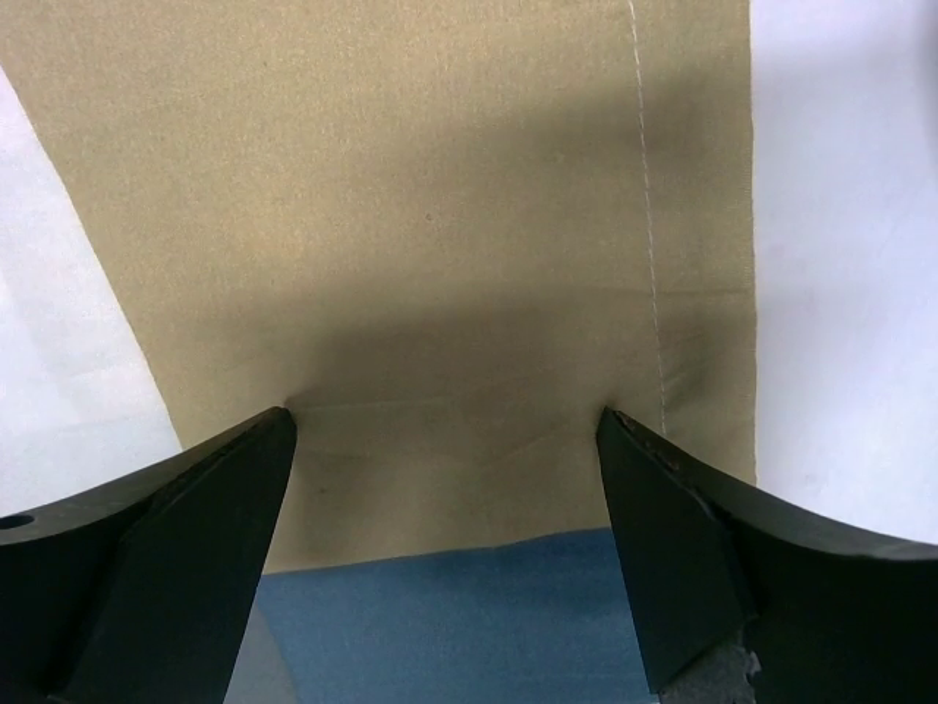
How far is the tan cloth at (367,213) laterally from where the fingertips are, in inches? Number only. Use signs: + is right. -0.7
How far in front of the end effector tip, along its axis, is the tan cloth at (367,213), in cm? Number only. 2.7
